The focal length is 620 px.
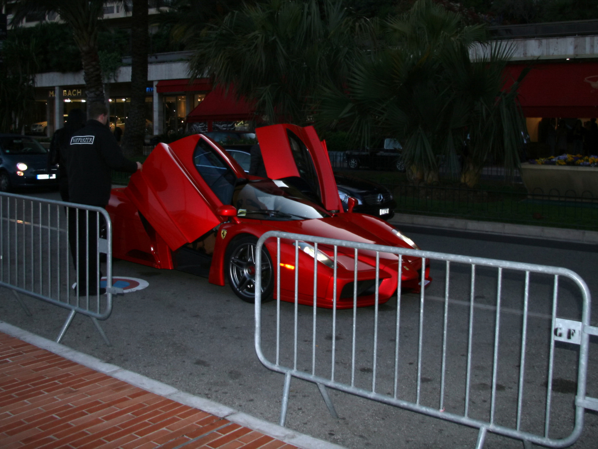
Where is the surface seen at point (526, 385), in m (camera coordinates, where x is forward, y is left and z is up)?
(4.37, -1.59, -1.12)

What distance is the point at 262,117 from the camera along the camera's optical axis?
16912 mm

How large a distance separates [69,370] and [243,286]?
241 cm

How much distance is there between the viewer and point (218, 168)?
23.0 feet

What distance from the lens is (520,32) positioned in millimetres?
25913

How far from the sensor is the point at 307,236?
3.74 metres

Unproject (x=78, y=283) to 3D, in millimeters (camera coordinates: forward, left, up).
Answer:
(5405, 1918, -509)

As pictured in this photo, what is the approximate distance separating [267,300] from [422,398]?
7.49 feet

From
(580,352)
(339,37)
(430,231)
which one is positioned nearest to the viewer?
(580,352)

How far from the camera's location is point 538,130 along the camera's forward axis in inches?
1138

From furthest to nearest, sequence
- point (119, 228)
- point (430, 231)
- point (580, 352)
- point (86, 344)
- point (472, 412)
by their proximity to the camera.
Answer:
point (430, 231), point (119, 228), point (86, 344), point (472, 412), point (580, 352)

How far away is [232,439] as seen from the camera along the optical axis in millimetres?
3241

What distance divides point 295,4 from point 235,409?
12934 mm

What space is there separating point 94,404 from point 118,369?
1.88ft

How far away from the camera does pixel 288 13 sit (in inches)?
584

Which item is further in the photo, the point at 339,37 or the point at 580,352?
the point at 339,37

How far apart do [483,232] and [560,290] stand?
5074 millimetres

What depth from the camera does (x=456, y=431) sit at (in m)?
3.71

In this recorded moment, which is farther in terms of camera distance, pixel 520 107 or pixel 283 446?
pixel 520 107

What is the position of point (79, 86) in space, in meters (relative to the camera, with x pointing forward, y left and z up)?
(48.63, 17.16, 10.80)

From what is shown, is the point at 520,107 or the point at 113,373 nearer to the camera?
the point at 113,373

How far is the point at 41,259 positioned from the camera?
562cm

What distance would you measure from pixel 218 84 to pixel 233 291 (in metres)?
11.1
